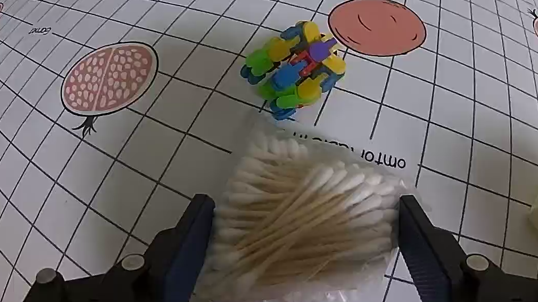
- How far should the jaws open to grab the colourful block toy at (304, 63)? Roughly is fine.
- 5 cm wide.
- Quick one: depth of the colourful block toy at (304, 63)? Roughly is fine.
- Around 14 cm.
